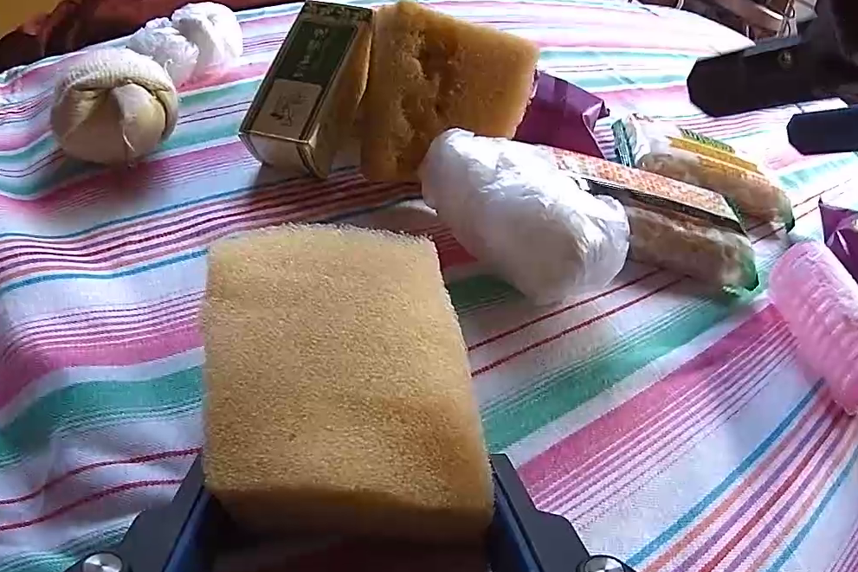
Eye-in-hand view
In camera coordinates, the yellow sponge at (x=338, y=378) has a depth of 102 mm.
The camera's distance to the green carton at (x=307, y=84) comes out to 186 mm.
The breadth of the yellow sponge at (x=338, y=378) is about 53 mm.
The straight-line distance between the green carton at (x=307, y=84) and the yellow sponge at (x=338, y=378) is 132 mm.
